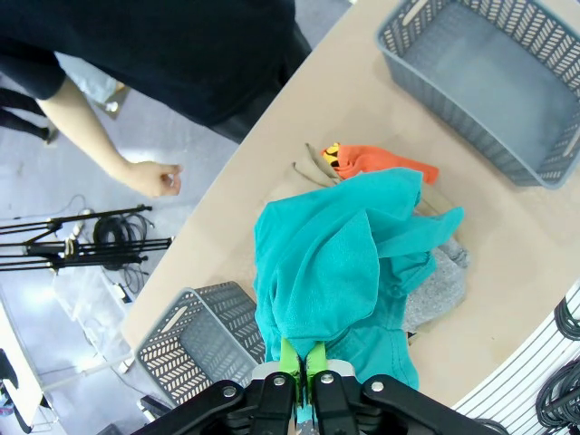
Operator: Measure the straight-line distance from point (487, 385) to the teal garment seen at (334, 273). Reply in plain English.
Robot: Straight-line distance, point (487, 385) to the teal garment seen at (334, 273): 68.0 centimeters.
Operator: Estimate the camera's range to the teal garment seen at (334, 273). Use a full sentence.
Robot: The teal garment seen at (334, 273) sits 13.4 centimeters from the camera.
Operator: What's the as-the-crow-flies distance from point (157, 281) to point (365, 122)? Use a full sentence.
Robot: Taking depth into account, point (157, 281) and point (365, 122) are 51.8 centimeters apart.
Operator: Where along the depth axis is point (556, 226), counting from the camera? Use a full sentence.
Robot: The camera's distance to point (556, 226) comes out to 39.8 centimeters.
